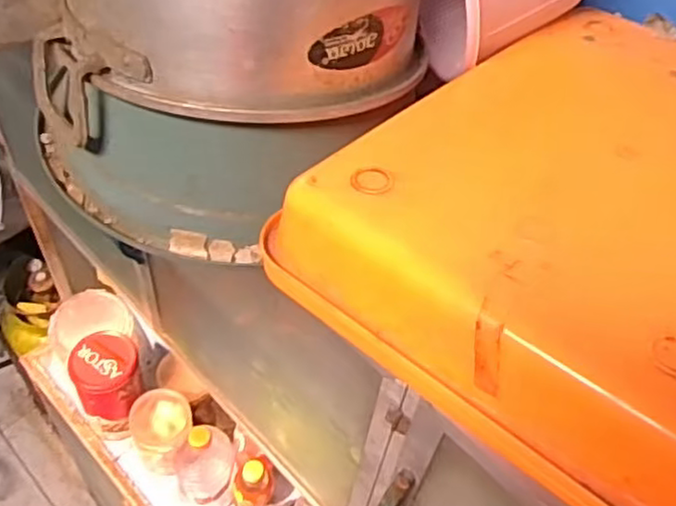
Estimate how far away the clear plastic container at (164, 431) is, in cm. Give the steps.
Edges: (160, 388), (160, 474)
Physical size ≈ 13.5 cm
Size in the image = 474 − 388 = 86 px
Focal length ≈ 690 px
Depth = focal length × physical size ÷ size in the image = 690 × 13.5 ÷ 86 = 108.3 cm
